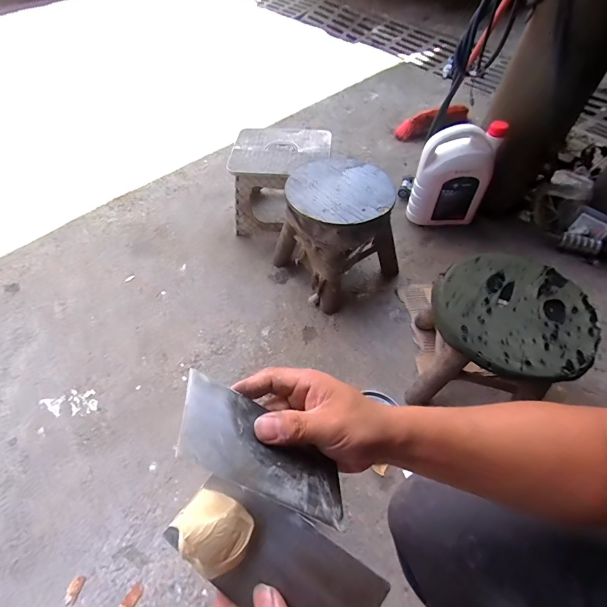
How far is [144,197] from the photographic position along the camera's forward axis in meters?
1.25

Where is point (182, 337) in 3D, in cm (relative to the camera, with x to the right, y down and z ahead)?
(-30.1, 8.3, 91.6)

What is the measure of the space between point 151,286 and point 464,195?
918mm

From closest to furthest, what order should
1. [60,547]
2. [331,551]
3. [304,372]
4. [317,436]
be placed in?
[331,551] < [317,436] < [304,372] < [60,547]

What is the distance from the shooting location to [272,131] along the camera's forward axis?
3.460 feet

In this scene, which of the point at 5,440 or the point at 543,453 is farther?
the point at 5,440

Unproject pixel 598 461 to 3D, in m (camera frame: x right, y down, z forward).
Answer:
(0.232, 0.124, 0.292)

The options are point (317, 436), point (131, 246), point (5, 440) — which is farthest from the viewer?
point (131, 246)

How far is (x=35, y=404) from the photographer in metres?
0.82

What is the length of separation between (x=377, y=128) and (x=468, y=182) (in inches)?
22.29

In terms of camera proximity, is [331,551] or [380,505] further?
[380,505]

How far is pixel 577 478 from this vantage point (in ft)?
0.98

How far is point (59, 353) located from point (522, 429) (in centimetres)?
97.1

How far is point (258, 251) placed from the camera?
44.14 inches

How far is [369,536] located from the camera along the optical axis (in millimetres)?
658

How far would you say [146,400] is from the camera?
818 mm

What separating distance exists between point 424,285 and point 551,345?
0.40m

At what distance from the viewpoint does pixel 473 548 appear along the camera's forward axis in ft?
1.32

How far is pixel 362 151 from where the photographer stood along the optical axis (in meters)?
1.42

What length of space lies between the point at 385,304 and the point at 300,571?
0.76m

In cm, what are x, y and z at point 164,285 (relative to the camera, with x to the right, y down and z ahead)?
(-38.3, -5.0, 101.3)

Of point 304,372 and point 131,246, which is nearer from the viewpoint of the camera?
point 304,372

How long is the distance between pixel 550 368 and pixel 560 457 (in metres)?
0.33
